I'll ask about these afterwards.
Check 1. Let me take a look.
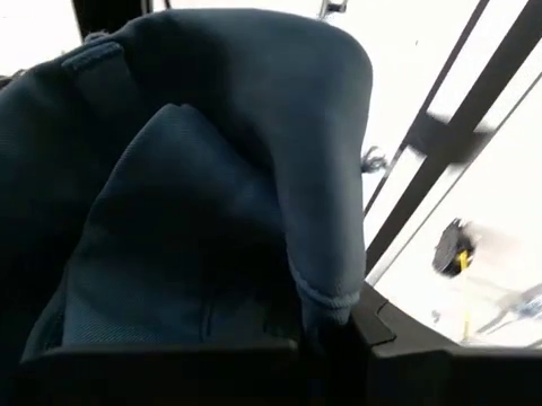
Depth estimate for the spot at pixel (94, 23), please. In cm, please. Approx. 32.2 centimeters.
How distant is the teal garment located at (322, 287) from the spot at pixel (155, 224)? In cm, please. Approx. 5.5 centimeters.
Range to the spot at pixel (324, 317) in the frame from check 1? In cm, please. Approx. 8.0 centimeters.
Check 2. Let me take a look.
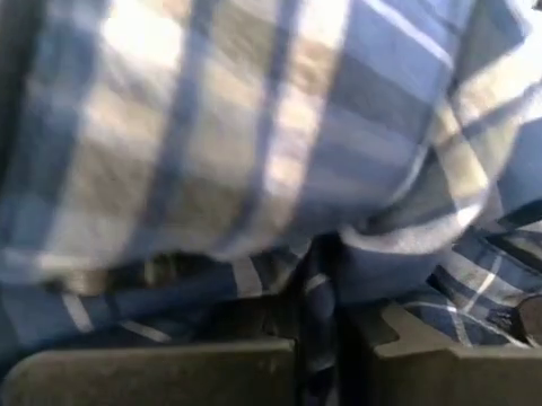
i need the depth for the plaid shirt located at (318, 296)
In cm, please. Approx. 7.7 centimeters.
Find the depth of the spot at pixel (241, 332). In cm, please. Approx. 6.1 centimeters.
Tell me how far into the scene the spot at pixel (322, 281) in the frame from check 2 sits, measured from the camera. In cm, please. Approx. 7.9 centimeters.
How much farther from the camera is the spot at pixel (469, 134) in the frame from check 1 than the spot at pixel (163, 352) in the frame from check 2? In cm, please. 95.1 centimeters.
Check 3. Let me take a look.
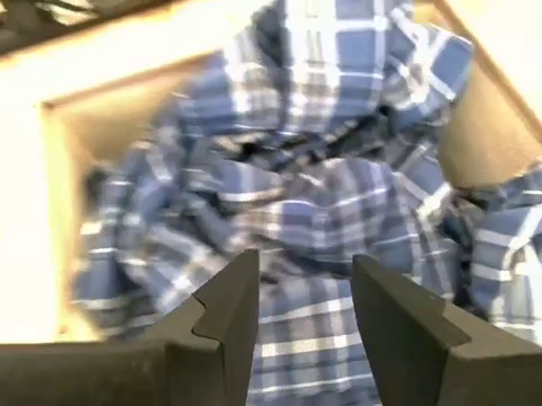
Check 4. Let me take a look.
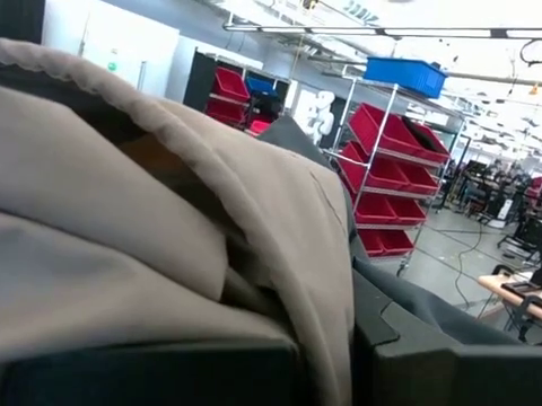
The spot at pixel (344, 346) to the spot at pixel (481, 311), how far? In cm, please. Approx. 365.7 centimeters.
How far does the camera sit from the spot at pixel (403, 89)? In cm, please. Approx. 272.1 centimeters.
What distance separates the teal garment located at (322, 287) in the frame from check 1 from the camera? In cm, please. Approx. 8.4 centimeters.
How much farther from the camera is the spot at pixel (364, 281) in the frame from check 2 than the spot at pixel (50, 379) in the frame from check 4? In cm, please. 4.3 centimeters.
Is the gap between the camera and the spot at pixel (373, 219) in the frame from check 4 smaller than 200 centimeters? Nope.
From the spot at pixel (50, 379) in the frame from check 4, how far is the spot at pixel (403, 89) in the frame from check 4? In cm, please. Approx. 299.7 centimeters.
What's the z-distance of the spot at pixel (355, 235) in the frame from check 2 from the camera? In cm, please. Approx. 7.8 centimeters.
